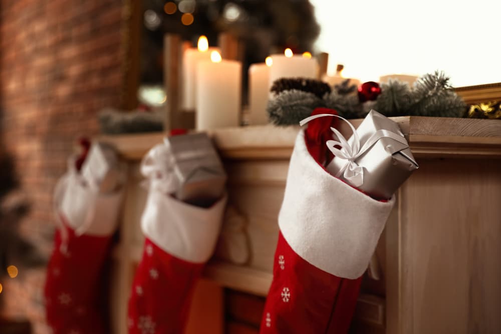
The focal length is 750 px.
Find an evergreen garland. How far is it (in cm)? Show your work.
Location: (386, 102)
Edge pixels: (267, 107), (460, 96)
Apparent size = sqrt((460 - 267)^2 + (107 - 96)^2) = 193 px
True size: about 32.9 cm
Distance from the camera = focal length * true size / apparent size = 750 * 32.9 / 193 = 127.8 cm
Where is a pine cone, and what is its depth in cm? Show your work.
Location: (301, 85)
Edge pixels: (273, 83), (330, 88)
Apparent size = sqrt((330 - 273)^2 + (88 - 83)^2) = 57 px
True size: about 10.6 cm
Distance from the camera = focal length * true size / apparent size = 750 * 10.6 / 57 = 139.5 cm
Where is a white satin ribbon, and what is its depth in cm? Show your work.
Location: (353, 148)
Edge pixels: (299, 123), (407, 144)
Apparent size = sqrt((407 - 299)^2 + (144 - 123)^2) = 110 px
True size: about 17.4 cm
Distance from the camera = focal length * true size / apparent size = 750 * 17.4 / 110 = 118.6 cm
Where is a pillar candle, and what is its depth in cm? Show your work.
Location: (218, 93)
Edge pixels: (214, 128), (219, 54)
Apparent size = sqrt((219 - 214)^2 + (128 - 54)^2) = 74 px
True size: about 16.4 cm
Distance from the camera = focal length * true size / apparent size = 750 * 16.4 / 74 = 166.2 cm
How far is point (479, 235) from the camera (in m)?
1.319
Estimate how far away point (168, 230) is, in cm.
158.7
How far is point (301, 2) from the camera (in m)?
1.770
